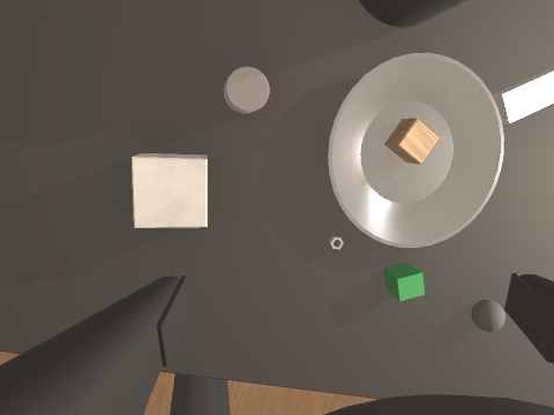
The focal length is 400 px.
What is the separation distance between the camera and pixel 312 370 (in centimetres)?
34.2

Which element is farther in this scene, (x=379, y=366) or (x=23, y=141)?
(x=379, y=366)

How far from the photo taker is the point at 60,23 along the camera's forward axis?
26.4cm

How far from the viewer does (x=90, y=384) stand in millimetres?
77

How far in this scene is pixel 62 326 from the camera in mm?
300

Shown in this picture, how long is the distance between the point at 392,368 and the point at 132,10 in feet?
1.157

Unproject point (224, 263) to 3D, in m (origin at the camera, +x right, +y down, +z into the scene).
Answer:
(-0.040, 0.043, 0.311)

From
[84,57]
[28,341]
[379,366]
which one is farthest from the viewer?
[379,366]

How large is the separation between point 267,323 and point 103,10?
9.96 inches

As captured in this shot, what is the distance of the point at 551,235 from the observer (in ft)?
1.177

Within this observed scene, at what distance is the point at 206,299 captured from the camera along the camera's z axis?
12.36 inches

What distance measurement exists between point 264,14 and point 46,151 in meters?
0.175

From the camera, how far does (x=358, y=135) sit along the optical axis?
0.992 feet

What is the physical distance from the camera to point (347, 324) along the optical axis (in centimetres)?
33.9

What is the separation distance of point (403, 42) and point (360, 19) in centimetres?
3.9

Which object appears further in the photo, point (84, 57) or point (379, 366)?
point (379, 366)

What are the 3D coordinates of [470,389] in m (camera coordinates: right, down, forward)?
(0.189, 0.178, 0.376)
